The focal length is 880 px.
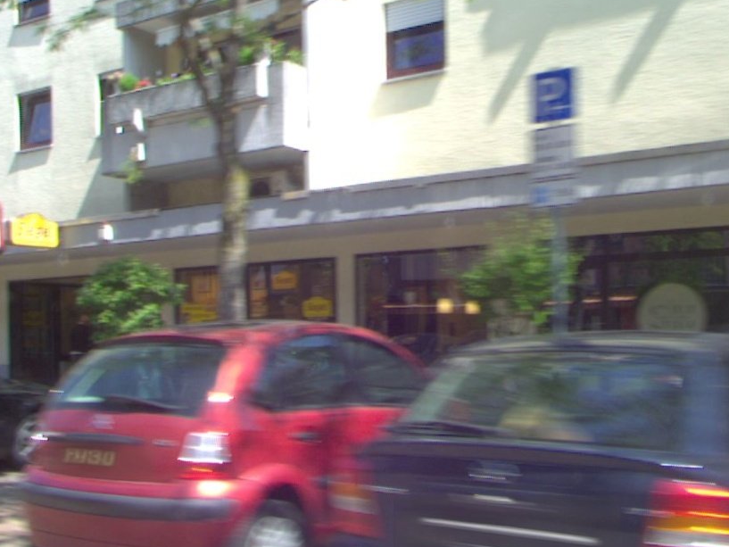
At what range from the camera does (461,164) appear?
1383 centimetres

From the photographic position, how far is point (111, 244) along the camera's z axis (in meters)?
15.1

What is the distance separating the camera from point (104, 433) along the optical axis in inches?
184

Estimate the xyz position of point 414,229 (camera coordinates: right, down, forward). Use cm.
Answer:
(80, -66, 1384)

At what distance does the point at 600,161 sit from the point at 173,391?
9531mm

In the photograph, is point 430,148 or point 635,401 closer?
point 635,401

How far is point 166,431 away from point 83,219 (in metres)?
15.1

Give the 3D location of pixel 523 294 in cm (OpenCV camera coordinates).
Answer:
(168, 22, 918)

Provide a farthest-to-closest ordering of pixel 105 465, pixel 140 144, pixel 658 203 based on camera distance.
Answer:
pixel 140 144, pixel 658 203, pixel 105 465

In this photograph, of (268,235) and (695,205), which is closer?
(695,205)

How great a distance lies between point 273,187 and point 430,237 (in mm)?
2828

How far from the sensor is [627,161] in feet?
33.8

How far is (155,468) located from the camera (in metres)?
4.43

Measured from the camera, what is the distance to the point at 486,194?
1130 centimetres

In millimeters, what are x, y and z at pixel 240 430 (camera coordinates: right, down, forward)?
(-647, 791, 4553)

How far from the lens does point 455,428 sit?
321cm

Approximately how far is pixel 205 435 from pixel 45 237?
12030 mm

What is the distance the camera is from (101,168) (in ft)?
60.4

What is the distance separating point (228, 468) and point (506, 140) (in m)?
9.92

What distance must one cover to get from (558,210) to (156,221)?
8.75 meters

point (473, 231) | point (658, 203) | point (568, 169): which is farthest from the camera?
point (473, 231)

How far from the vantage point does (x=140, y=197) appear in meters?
16.6

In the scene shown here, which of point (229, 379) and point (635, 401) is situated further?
point (229, 379)
